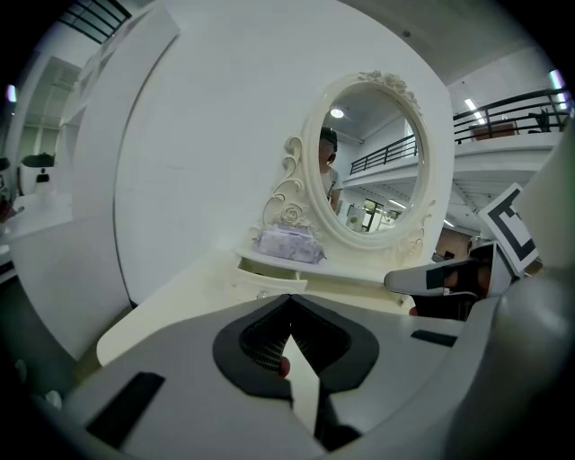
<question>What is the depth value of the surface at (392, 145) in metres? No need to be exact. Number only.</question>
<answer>3.57</answer>
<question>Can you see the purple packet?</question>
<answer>Yes</answer>
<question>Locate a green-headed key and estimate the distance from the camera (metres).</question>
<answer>Not visible</answer>
